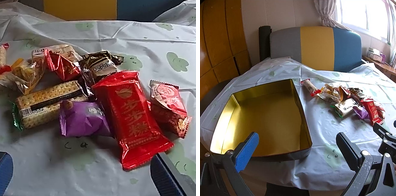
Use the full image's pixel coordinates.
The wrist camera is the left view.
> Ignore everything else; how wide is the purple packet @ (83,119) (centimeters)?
5.2
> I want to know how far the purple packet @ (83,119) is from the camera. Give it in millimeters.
213
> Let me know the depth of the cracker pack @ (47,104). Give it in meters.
0.249
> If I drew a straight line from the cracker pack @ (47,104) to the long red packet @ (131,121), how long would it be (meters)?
0.105
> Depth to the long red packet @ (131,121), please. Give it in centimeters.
21.6
